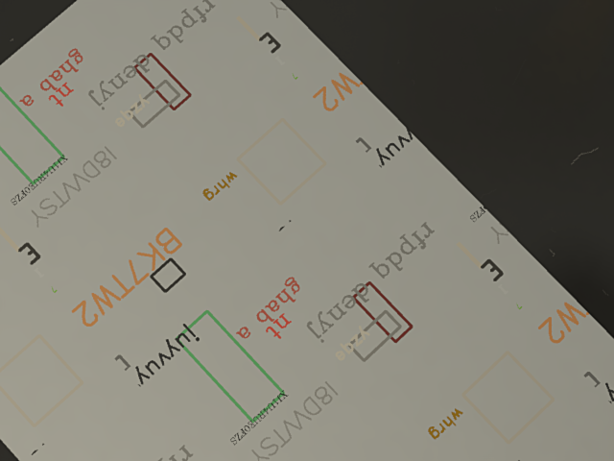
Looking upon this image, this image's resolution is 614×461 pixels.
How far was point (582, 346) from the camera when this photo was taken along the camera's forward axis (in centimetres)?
63.5

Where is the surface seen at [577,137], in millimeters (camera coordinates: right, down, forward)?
(114, -39, 655)

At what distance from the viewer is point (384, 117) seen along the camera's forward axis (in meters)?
0.656

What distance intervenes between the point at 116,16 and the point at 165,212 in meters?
0.089

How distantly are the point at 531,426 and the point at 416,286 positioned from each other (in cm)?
7.3

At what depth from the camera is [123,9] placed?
2.182ft

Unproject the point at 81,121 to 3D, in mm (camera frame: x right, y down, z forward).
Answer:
(-95, -46, 654)

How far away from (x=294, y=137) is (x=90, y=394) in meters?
0.136

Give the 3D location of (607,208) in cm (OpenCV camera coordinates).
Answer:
(12.6, -0.9, 64.9)

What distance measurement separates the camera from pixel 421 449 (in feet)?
2.050

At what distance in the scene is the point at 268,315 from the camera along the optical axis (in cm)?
63.6

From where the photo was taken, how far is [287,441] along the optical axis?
0.625 m

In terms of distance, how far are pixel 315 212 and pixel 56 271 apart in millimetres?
110

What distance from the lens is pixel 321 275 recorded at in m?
0.640

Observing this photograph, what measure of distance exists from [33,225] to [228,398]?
10.9 cm

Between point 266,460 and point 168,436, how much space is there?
4.1 cm

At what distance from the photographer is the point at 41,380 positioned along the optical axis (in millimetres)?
629

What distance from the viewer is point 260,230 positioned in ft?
2.113
